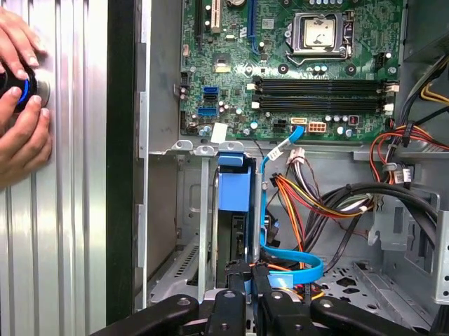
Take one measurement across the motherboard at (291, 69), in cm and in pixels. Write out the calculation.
True span ~ 25.2 cm
Edges: (181, 68), (399, 71)
Apparent span = sqrt((399 - 181)**2 + (71 - 68)**2) = 218 px
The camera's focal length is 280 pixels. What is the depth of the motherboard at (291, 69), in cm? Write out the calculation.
Depth = focal length * true span / apparent span = 280 * 25.2 / 218 = 32.4 cm
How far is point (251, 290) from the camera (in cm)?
14.7
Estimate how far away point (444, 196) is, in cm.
22.5
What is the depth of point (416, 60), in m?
0.314
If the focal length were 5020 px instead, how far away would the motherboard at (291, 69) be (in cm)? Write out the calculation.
Depth = focal length * true span / apparent span = 5020 * 25.2 / 218 = 580.3 cm
